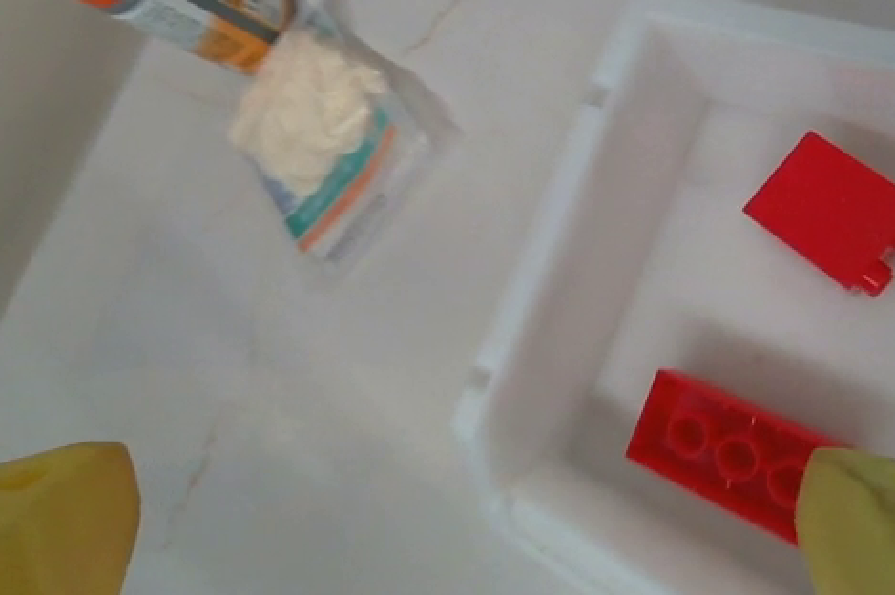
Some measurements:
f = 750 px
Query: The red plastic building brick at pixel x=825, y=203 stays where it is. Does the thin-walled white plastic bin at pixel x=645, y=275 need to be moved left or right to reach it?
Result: right
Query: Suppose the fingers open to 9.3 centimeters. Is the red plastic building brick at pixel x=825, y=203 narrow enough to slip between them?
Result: yes
